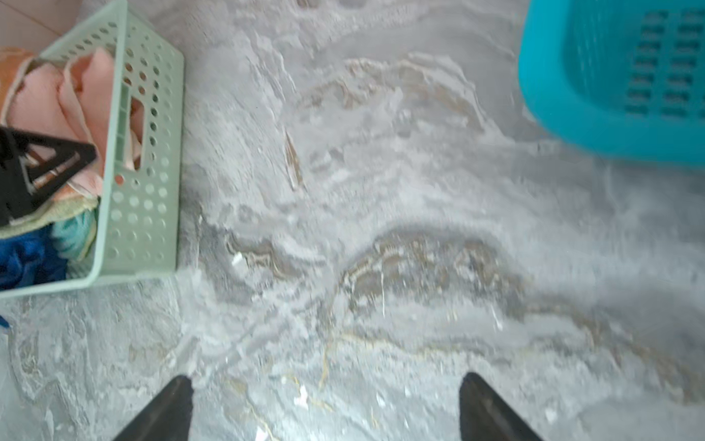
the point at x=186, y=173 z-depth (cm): 34.1
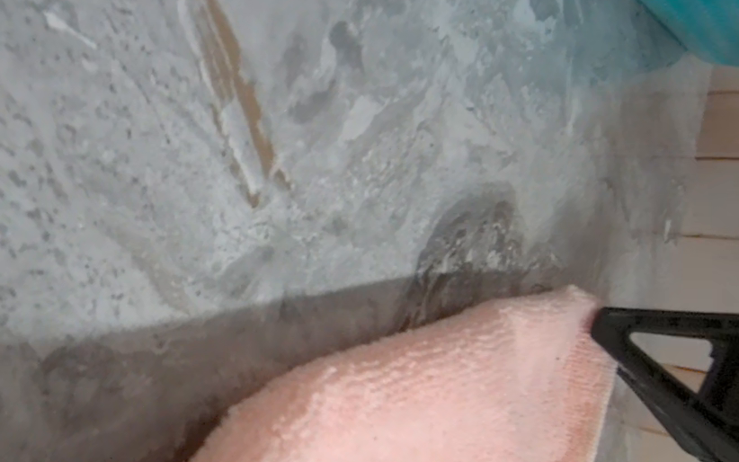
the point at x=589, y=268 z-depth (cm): 38.5
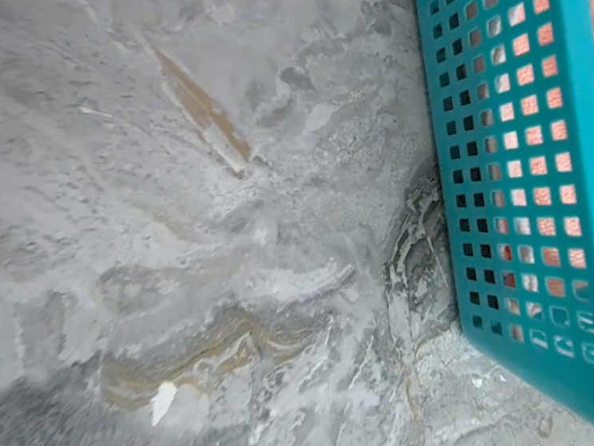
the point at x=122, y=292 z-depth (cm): 18.9
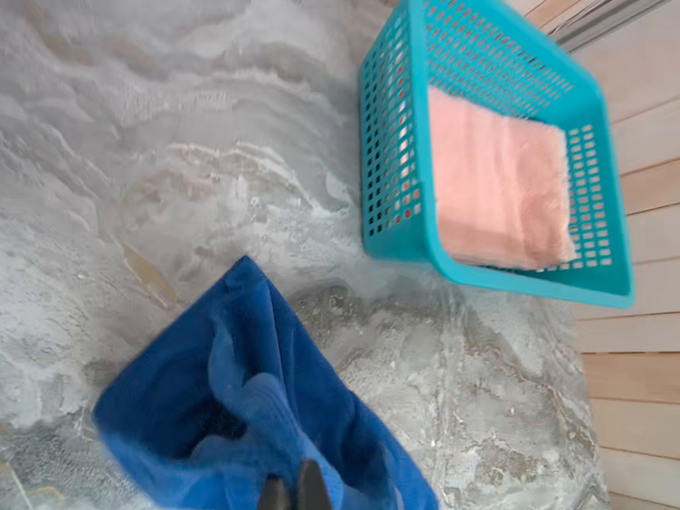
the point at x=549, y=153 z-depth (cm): 52.4
